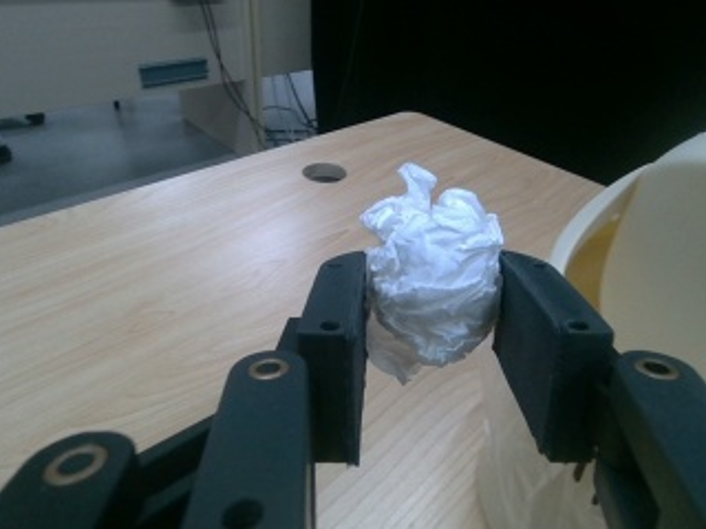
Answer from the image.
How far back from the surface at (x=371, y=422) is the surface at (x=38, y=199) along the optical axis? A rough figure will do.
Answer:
128 centimetres
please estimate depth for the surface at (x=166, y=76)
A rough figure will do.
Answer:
147 centimetres
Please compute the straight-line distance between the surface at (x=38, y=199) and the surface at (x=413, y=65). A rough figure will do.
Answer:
124 centimetres
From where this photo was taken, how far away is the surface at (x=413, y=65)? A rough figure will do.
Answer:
138 centimetres
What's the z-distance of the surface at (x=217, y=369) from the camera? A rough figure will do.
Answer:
31 centimetres
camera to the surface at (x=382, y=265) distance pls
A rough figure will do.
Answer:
10 centimetres
